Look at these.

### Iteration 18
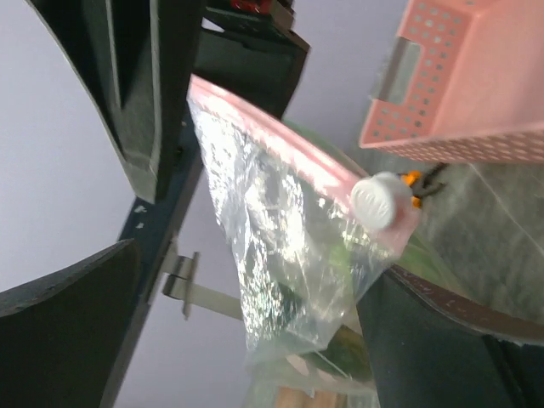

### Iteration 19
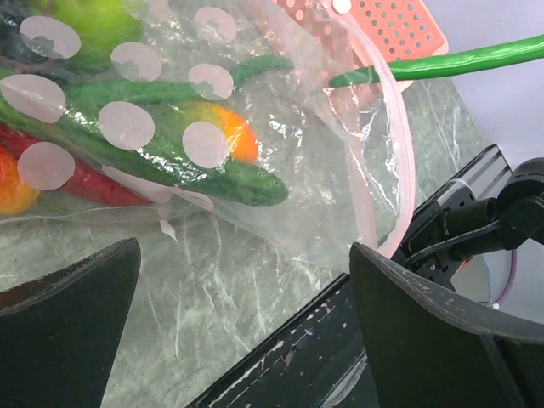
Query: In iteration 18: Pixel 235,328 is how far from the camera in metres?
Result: 0.835
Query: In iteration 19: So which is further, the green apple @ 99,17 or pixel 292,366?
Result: pixel 292,366

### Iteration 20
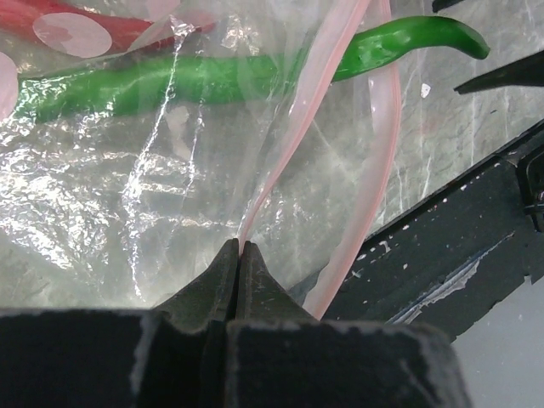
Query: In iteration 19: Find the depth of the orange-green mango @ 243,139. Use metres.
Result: 0.221
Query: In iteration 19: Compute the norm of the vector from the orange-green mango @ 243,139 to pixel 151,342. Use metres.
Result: 0.147
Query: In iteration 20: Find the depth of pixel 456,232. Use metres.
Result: 0.294
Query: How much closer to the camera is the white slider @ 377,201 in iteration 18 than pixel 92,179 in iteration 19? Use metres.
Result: 0.101
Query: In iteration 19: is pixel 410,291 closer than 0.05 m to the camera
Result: No
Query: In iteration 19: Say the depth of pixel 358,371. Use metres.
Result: 0.328
